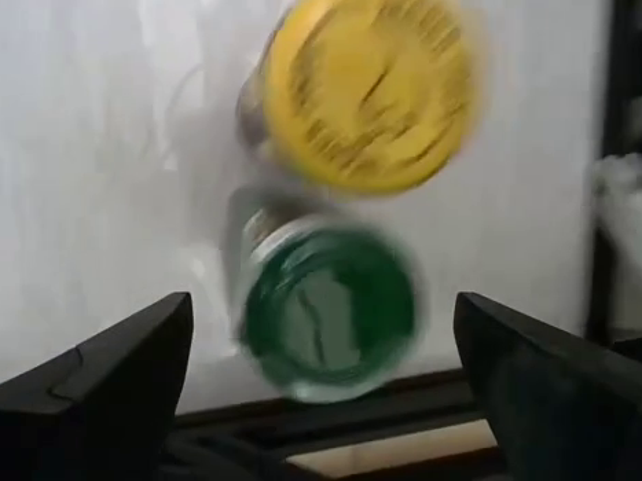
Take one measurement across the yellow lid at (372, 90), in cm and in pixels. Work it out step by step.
Real size ≈ 4.6 cm
Edge pixels: (263, 90), (472, 90)
Size in pixels = 472 - 263 = 209 px
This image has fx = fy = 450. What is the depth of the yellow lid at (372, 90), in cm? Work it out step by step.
Distance from the camera = focal length · real size / size in pixels = 450 · 4.6 / 209 = 9.9 cm
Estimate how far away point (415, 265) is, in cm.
22.8
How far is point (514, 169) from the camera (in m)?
0.228
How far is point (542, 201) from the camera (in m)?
0.235
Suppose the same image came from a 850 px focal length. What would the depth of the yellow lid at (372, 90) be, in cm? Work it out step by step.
Distance from the camera = focal length · real size / size in pixels = 850 · 4.6 / 209 = 18.7 cm
